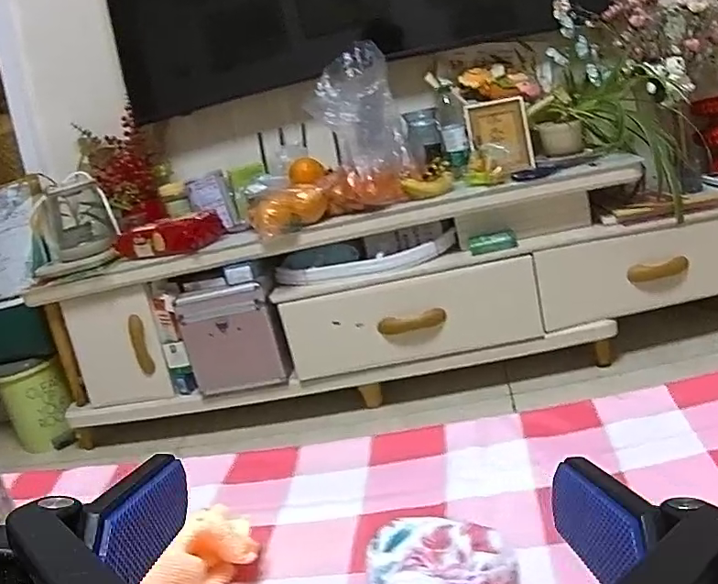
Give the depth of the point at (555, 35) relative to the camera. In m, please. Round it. 1.4 m
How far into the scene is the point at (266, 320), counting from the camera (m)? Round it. 1.3 m
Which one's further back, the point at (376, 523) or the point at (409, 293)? The point at (409, 293)
